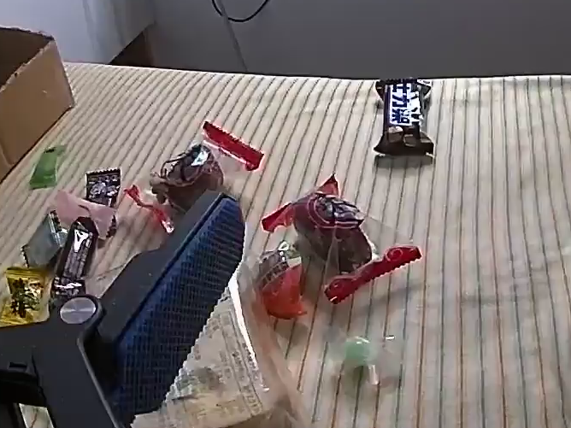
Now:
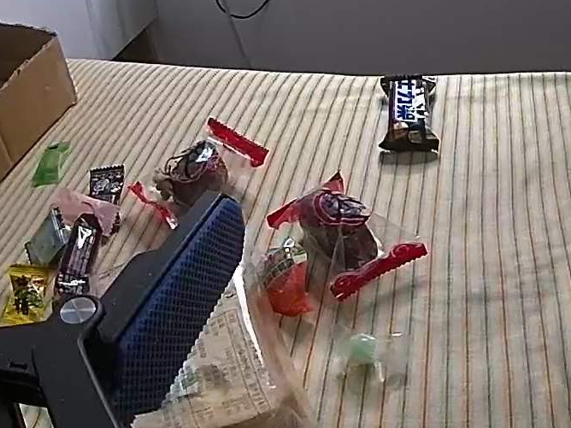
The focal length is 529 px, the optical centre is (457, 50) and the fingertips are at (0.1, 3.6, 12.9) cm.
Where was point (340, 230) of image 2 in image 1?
[334, 233]
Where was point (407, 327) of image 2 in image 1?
[401, 330]
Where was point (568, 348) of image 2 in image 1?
[563, 351]
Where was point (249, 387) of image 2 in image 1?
[242, 389]
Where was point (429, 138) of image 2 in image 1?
[424, 142]
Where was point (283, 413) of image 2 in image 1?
[277, 415]
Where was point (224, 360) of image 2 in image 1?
[218, 363]
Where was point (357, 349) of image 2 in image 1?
[352, 352]
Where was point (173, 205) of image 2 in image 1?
[169, 208]
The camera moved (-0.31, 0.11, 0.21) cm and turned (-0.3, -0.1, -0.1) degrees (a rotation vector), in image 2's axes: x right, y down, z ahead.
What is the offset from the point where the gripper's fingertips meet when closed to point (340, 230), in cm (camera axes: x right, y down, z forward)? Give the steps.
Match in image 1: (334, 233)
Lens distortion: too large to triangulate
Estimated depth ≈ 25.0 cm
Right of the camera ≈ -5.9 cm
Down from the camera ≈ 9.0 cm
From the fingertips = (right, down, depth) - fingertips = (-5.9, 9.0, 25.0) - (0.1, 3.6, 12.9) = (-6.0, 5.4, 12.1) cm
Between the fingers? no
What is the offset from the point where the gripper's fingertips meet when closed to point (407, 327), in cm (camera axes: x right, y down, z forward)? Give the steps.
Match in image 1: (401, 330)
Lens distortion: too large to triangulate
Estimated depth ≈ 23.2 cm
Right of the camera ≈ -2.5 cm
Down from the camera ≈ 13.5 cm
From the fingertips = (right, down, depth) - fingertips = (-2.5, 13.5, 23.2) - (0.1, 3.6, 12.9) = (-2.6, 9.9, 10.3) cm
Between the fingers? no
